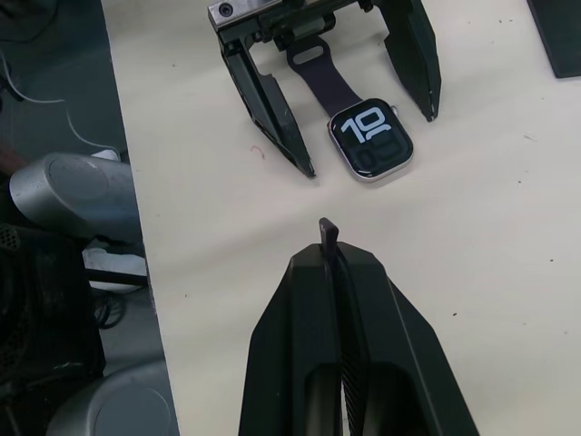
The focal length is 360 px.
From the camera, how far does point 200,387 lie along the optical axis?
0.176 metres

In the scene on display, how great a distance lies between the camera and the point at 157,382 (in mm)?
313

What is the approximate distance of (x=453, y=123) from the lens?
0.207 m

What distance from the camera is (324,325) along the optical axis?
2.51 inches

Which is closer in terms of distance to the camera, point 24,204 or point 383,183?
point 383,183

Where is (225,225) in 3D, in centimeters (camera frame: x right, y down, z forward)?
(-3.7, 0.6, 20.4)

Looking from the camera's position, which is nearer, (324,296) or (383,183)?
(324,296)

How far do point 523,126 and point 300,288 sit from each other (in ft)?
0.645

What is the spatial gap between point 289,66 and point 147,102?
0.333 ft

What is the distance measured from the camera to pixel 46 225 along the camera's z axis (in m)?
0.348

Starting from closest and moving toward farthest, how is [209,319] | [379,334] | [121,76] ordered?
[379,334] < [209,319] < [121,76]

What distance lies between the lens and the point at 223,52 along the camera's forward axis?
0.176 metres

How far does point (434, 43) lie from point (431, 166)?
0.216 ft

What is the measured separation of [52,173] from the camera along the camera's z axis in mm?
341

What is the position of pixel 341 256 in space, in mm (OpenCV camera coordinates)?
(12, 9, 83)

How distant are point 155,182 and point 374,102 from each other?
14.0 cm

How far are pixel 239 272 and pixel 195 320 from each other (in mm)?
33

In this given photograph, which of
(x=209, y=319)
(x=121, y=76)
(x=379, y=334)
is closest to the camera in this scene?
(x=379, y=334)

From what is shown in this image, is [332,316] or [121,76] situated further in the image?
[121,76]

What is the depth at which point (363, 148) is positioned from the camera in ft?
0.639

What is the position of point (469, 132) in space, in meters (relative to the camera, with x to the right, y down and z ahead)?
(0.103, -0.048, 0.204)

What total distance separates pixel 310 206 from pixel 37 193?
11.13 inches

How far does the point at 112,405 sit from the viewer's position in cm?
28.7
